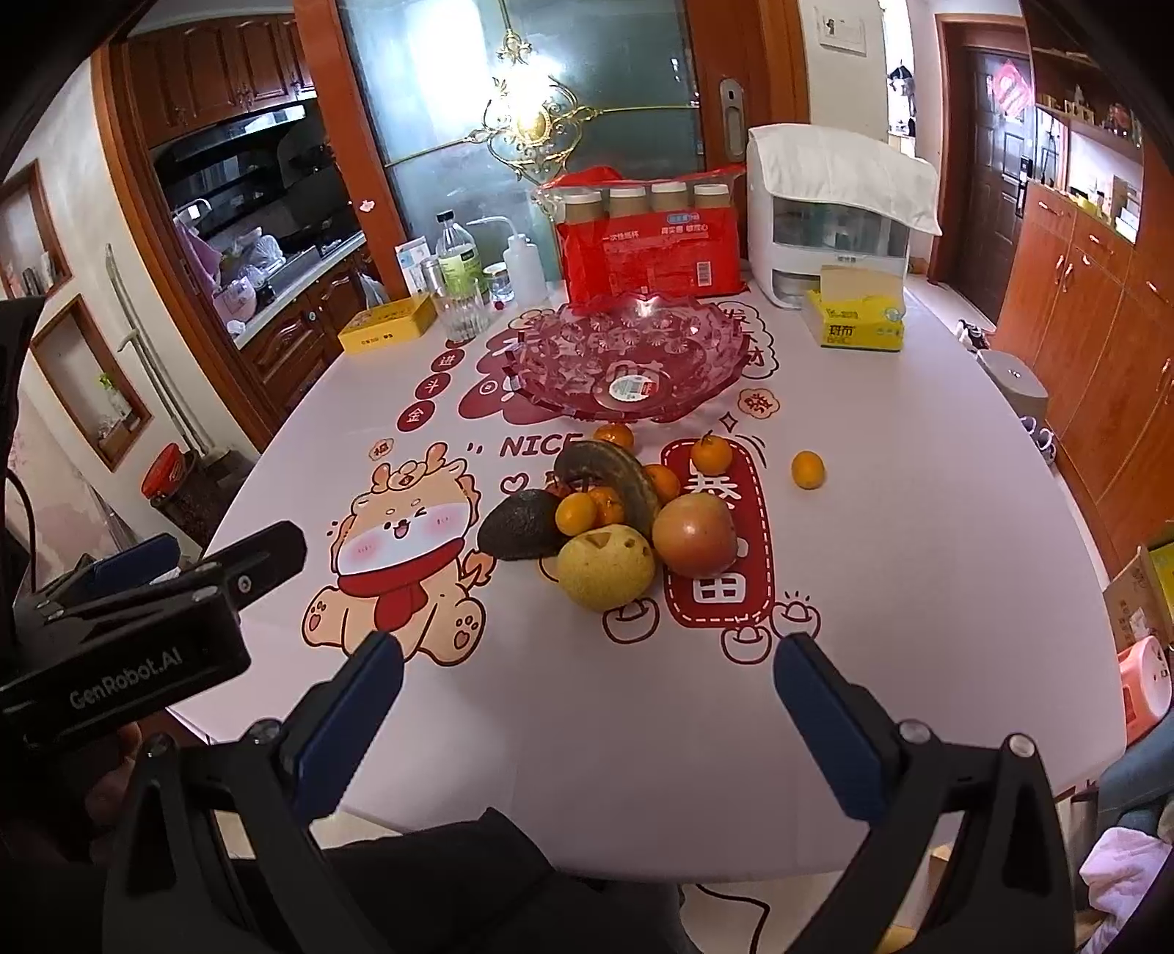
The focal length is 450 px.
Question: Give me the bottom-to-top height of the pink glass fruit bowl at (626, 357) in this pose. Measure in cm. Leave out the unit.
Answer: 6.0

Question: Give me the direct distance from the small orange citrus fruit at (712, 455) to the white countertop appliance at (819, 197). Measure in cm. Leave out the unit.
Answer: 41.5

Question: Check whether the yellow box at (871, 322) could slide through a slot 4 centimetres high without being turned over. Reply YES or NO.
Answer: NO

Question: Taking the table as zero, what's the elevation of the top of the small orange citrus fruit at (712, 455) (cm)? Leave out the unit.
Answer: 3.3

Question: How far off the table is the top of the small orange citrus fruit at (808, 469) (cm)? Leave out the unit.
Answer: 2.7

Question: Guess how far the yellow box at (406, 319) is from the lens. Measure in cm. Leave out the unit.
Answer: 71.2

